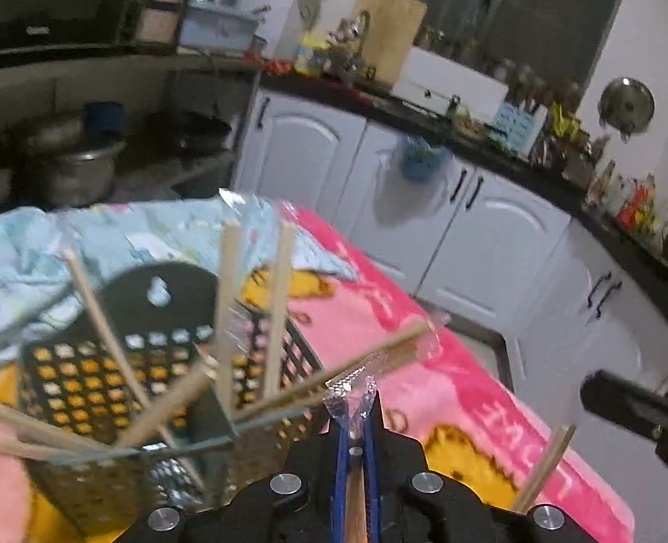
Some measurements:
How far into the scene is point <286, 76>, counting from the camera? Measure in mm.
Approx. 1281 mm.

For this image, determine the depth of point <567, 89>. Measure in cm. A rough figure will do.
Approx. 151 cm.

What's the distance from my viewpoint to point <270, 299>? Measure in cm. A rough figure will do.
Approx. 25 cm.

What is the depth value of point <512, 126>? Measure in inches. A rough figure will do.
Approx. 64 in.

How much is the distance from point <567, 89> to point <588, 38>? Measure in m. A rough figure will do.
Approx. 0.36 m.

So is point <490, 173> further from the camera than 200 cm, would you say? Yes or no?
No.

